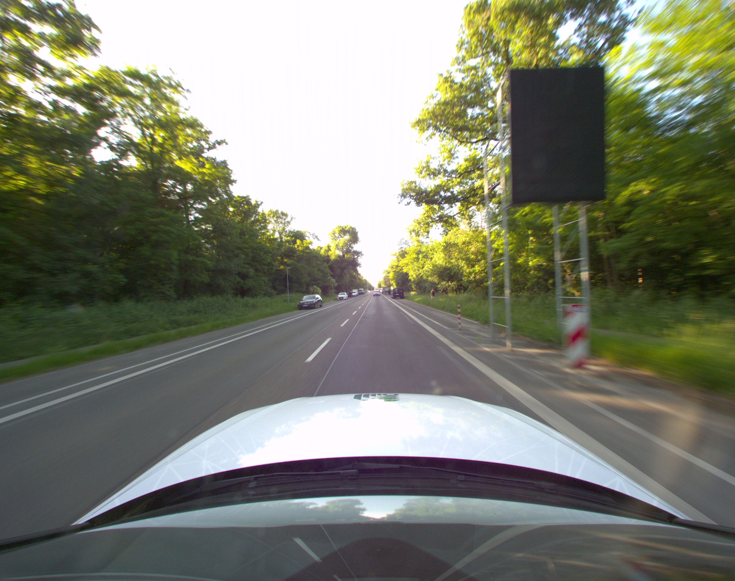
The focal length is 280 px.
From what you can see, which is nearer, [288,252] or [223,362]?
[223,362]

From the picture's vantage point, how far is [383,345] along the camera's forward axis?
299 inches

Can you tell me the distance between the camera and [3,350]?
29.7ft

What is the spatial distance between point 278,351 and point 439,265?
1357 inches

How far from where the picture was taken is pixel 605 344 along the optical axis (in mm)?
5801

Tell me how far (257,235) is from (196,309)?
19.1 m

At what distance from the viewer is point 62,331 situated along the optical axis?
11.3 m

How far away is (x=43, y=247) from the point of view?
15.3 meters

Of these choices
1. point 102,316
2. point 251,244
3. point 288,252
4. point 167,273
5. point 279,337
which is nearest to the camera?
point 279,337

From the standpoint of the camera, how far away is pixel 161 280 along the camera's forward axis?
1900 centimetres

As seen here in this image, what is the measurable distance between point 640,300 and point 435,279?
30904 mm

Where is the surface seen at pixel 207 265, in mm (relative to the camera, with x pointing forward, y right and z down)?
(21978, -13178, -1856)

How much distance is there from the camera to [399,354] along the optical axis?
652 cm

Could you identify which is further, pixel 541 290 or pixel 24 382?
pixel 541 290

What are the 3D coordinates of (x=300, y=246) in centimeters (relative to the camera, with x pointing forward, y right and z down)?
(5150, -1353, -778)

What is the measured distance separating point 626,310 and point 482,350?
26.5 feet

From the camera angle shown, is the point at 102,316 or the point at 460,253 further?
the point at 460,253

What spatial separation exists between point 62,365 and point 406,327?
1027 cm

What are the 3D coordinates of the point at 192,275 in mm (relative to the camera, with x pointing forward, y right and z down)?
(21517, -14095, -1029)

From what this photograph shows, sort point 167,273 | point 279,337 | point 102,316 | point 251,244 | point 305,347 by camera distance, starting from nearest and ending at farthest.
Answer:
1. point 305,347
2. point 279,337
3. point 102,316
4. point 167,273
5. point 251,244

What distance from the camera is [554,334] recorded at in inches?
306

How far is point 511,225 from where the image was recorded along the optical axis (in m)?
16.8

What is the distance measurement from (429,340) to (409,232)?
70.9 ft
